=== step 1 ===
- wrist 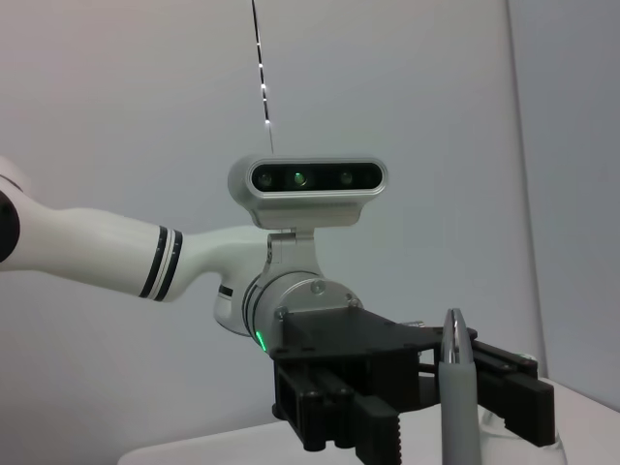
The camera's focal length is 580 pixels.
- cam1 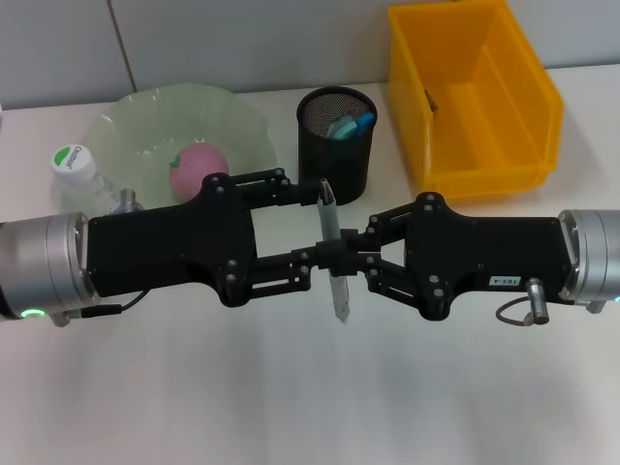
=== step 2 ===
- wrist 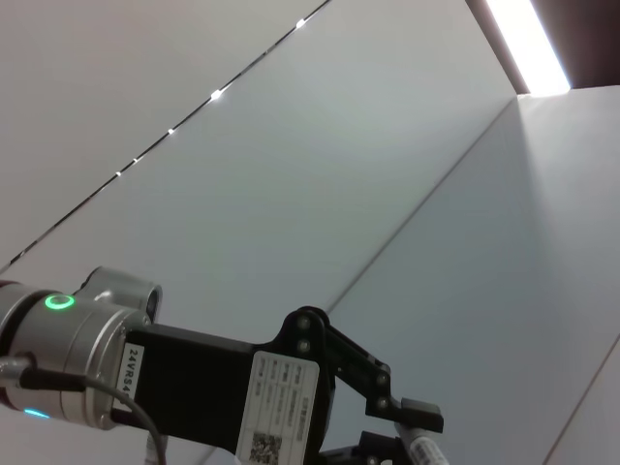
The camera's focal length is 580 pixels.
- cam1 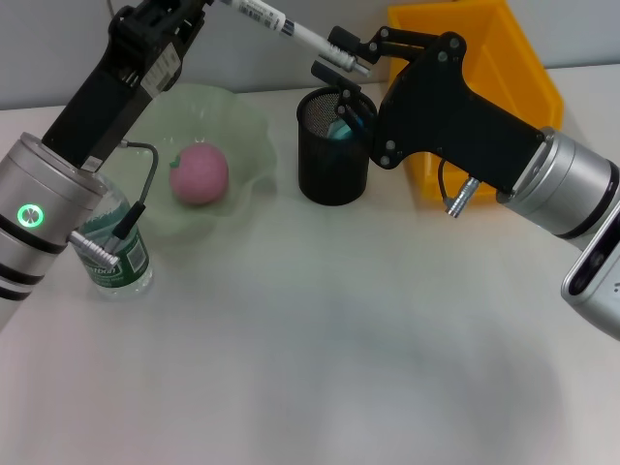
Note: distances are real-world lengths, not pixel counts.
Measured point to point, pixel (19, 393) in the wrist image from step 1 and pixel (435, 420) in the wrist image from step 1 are 52.1 cm apart.
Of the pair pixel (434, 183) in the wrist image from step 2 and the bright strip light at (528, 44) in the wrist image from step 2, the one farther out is the bright strip light at (528, 44) in the wrist image from step 2.
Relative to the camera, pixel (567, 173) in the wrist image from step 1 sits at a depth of 75.2 cm.
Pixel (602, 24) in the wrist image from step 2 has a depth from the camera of 291.7 cm.
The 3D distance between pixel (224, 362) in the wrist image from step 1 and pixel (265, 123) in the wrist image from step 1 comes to 32.8 cm.
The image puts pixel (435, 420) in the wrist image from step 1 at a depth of 74.8 cm.
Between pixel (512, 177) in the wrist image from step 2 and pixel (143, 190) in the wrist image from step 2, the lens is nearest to pixel (143, 190) in the wrist image from step 2.
